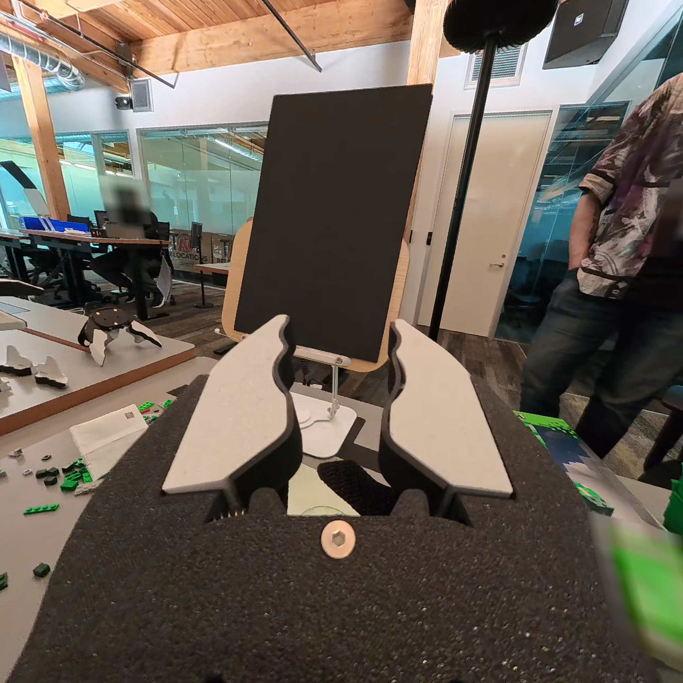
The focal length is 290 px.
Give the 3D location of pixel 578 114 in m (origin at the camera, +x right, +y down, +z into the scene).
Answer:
(2.284, -2.195, 2.764)

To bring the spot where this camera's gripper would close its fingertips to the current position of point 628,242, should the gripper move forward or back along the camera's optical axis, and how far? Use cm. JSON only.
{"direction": "forward", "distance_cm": 75.9}

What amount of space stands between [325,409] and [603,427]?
1188 millimetres

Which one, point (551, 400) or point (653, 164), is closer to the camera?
point (653, 164)

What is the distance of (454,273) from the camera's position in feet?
11.74

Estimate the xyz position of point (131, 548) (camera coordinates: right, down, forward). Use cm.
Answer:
(-3.7, 3.7, 5.1)

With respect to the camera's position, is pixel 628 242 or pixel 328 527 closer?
pixel 328 527

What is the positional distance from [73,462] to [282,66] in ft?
15.76

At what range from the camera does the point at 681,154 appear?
78.9 cm

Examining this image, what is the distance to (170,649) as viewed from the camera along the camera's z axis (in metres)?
0.04

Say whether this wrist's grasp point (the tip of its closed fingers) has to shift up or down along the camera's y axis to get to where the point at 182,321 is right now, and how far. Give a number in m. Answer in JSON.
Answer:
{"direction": "up", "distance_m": 0.220}

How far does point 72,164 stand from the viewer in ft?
16.07

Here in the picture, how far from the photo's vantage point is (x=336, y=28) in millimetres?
3177

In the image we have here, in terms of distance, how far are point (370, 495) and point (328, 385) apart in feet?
6.30

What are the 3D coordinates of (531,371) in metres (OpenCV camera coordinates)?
(0.766, 0.121, 1.154)

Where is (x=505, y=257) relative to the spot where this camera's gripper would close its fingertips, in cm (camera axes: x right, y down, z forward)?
(191.4, -97.2, 319.9)

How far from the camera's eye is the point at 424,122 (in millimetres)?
447

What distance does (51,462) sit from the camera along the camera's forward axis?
43.2 cm

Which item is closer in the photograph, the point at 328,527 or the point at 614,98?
the point at 328,527

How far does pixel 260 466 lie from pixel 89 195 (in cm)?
679.7

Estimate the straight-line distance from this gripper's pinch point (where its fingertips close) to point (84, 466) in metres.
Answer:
0.52

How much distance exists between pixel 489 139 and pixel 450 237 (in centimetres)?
257.8

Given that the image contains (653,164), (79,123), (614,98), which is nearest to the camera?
(653,164)

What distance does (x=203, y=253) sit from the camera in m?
4.97

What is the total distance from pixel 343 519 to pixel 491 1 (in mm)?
1725

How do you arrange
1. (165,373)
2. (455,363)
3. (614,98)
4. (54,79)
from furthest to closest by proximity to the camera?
1. (54,79)
2. (614,98)
3. (165,373)
4. (455,363)

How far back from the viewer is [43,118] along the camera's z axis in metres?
3.66
